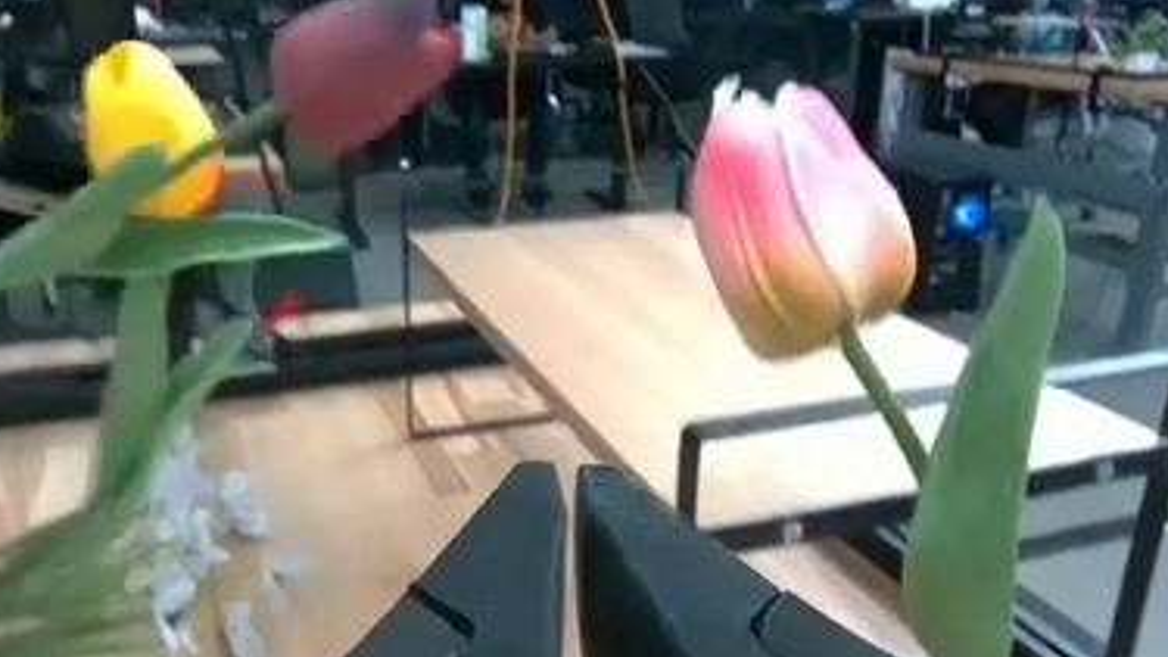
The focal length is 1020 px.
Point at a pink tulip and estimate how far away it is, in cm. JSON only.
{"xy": [798, 216], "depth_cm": 17.9}
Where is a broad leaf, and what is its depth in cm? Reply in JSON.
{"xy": [957, 580], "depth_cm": 18.8}
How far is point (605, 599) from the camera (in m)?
0.087
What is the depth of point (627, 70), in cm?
456.7
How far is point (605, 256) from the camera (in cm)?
61.4
